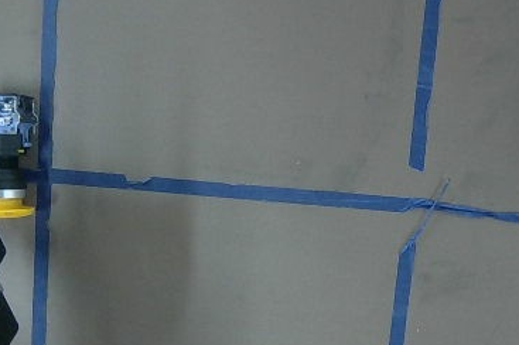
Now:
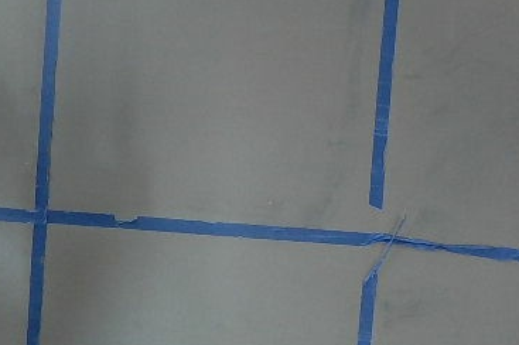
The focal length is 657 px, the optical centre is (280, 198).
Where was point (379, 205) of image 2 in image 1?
[420, 167]
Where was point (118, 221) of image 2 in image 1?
[129, 181]
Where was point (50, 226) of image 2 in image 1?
[55, 187]
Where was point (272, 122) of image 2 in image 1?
[301, 71]
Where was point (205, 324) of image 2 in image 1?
[226, 295]
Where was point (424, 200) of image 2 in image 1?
[472, 161]
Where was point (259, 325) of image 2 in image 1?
[284, 297]
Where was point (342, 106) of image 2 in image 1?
[382, 54]
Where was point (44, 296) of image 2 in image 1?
[50, 262]
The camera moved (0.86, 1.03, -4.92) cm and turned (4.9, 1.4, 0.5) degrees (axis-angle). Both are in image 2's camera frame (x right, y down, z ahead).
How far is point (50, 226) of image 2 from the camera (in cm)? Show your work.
Same point in image 1: (55, 187)
Lens distortion: small
Without the rotation = (55, 187) rotated by (-4.9, -1.4, -0.5) degrees = (37, 245)
Disparity in y = 245 - 226 = 19 px
Pixels from centre = 245 - 198 = 47 px
Depth = (focal length * move down - pixels from centre * move ahead) / disparity = (657 * 1.03 - 47 * (-4.92)) / 19 = (676.71 - (-231.24)) / 19 = 907.95 / 19 = 47.8 cm
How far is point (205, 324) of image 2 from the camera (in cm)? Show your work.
Same point in image 1: (226, 295)
Lens distortion: small
Without the rotation = (226, 295) rotated by (-4.9, -1.4, -0.5) degrees = (210, 354)
Disparity in y = 354 - 324 = 30 px
Pixels from centre = 354 - 198 = 156 px
Depth = (focal length * move down - pixels from centre * move ahead) / disparity = (657 * 1.03 - 156 * (-4.92)) / 30 = (676.71 - (-767.52)) / 30 = 1444.23 / 30 = 48.1 cm
